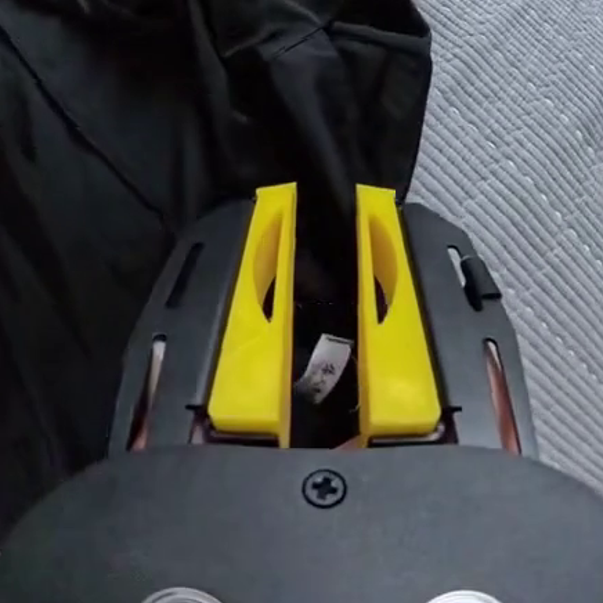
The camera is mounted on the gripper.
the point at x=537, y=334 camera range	24.0cm.
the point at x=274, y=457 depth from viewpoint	5.8cm.
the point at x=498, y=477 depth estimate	5.3cm.
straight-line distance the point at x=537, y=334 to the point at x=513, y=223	7.8cm.
